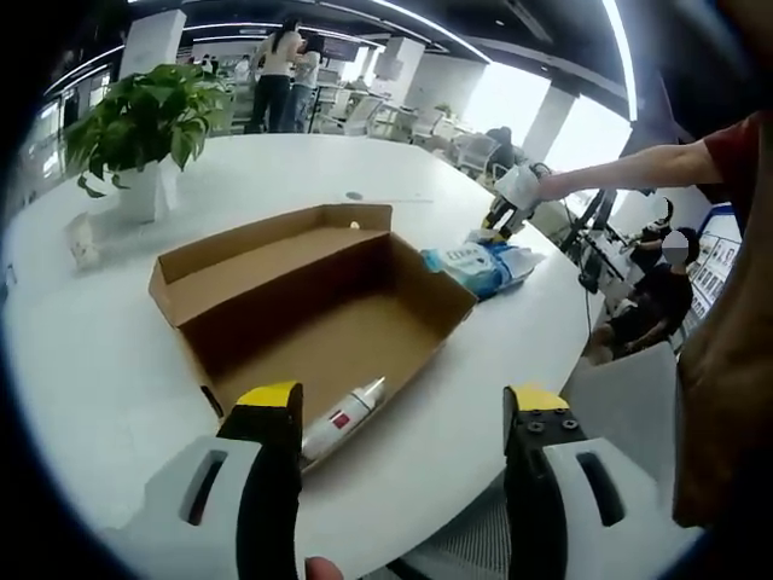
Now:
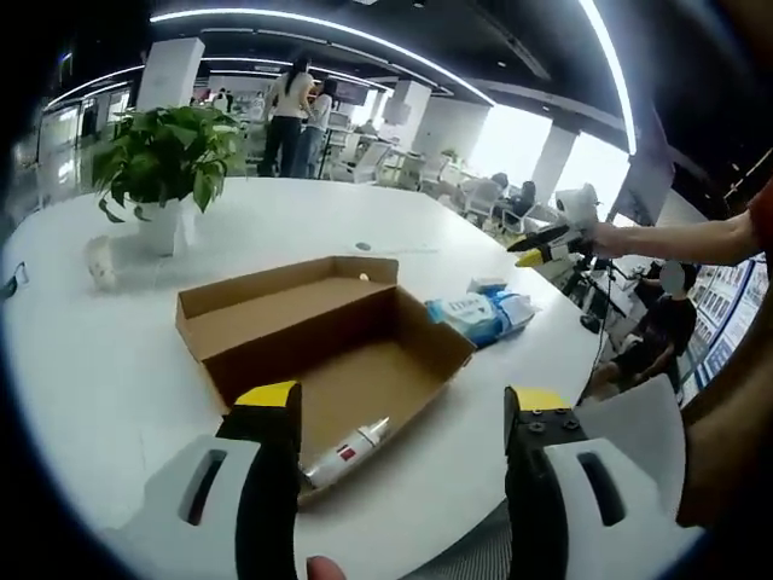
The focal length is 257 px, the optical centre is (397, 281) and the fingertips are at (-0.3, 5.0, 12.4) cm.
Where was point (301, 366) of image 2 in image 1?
[286, 325]
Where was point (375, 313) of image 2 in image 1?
[366, 261]
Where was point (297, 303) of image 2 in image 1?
[282, 256]
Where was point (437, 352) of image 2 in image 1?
[436, 304]
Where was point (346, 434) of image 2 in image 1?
[339, 397]
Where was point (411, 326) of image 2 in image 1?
[406, 276]
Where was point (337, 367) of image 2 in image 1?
[326, 324]
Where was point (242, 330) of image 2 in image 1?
[222, 289]
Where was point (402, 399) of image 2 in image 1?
[399, 356]
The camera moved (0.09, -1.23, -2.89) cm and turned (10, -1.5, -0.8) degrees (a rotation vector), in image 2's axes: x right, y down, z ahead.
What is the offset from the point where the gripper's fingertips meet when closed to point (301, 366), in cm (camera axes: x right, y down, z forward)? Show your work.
In image 1: (286, 325)
Lens distortion: too large to triangulate
Depth ≈ 30.7 cm
Right of the camera ≈ -12.7 cm
Down from the camera ≈ 11.3 cm
Offset = (right, down, depth) - fingertips = (-12.7, 11.3, 30.7) - (-0.3, 5.0, 12.4) = (-12.4, 6.3, 18.3) cm
Would the fingertips close on that exact spot? no
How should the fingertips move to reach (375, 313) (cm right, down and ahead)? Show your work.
In image 1: (366, 261)
Lens distortion: small
With the camera's turn undone = (366, 261) rotated by (-10, 1.5, 0.8) degrees = (373, 306)
Shift in y = 306 - 313 = -7 px, too small to triangulate
Depth ≈ 37.8 cm
Right of the camera ≈ -3.4 cm
Down from the camera ≈ 4.8 cm
Offset = (right, down, depth) - fingertips = (-3.4, 4.8, 37.8) - (-0.3, 5.0, 12.4) = (-3.1, -0.2, 25.4) cm
Would the fingertips close on that exact spot? no
